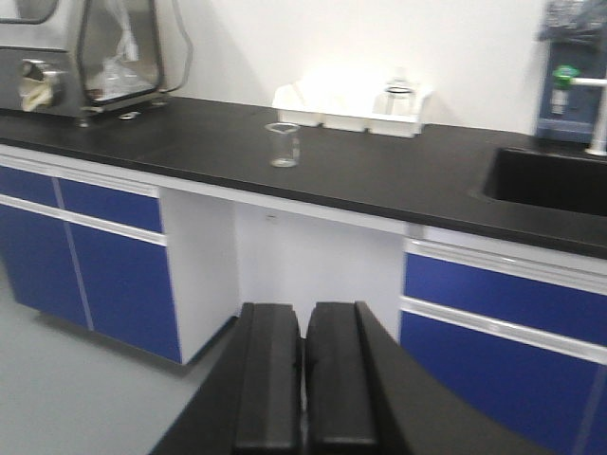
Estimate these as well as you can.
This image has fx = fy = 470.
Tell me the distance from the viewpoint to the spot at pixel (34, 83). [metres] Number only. 1.448
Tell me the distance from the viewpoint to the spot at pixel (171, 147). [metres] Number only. 1.300
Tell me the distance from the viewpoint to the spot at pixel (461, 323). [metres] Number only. 0.965
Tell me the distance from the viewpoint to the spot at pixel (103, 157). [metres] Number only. 1.230
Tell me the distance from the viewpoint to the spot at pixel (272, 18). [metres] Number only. 1.655
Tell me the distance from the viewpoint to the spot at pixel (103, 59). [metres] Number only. 1.544
